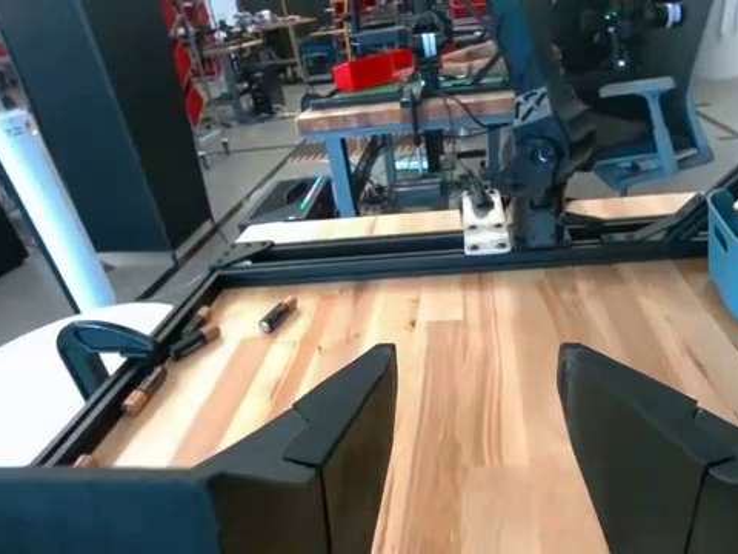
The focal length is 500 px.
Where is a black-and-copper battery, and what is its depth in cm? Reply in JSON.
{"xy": [145, 391], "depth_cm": 40.9}
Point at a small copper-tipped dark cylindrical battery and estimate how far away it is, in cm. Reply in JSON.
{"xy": [199, 337], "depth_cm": 47.0}
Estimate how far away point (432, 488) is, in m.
0.312
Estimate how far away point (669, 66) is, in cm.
158.6
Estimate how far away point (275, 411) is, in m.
0.386
